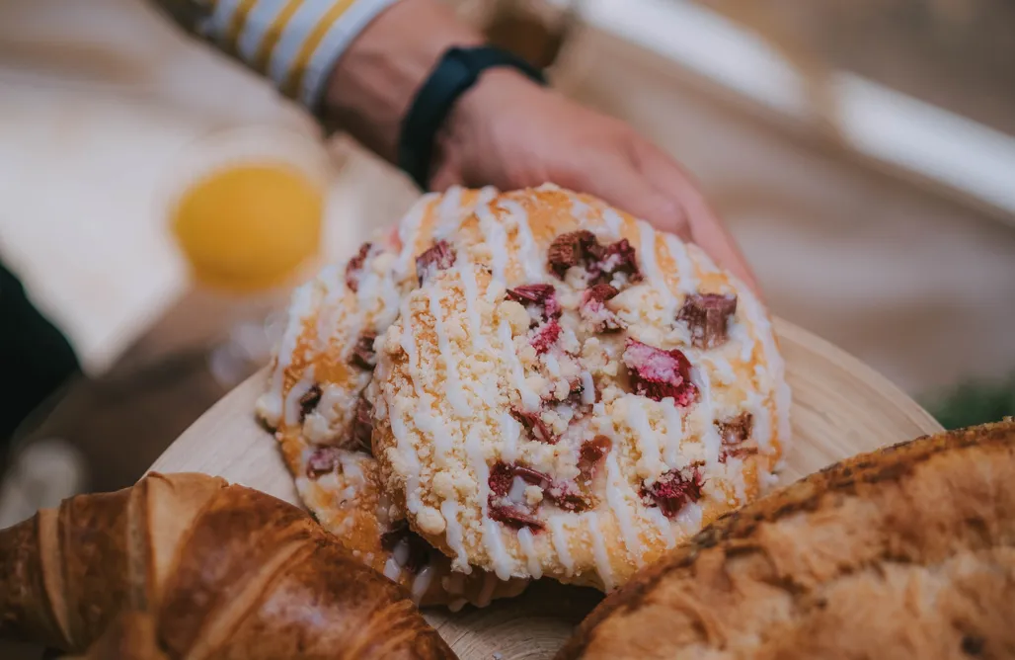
range to the wooden serving board ... 34.0 cm
depth to the glass of orange juice ... 60.3 cm
depth of the surface at (407, 454) ... 31.9 cm
greater camera distance (the surface at (16, 133), the surface at (406, 98)) ... the surface at (16, 133)
the surface at (499, 457) depth estimate ... 31.9 cm
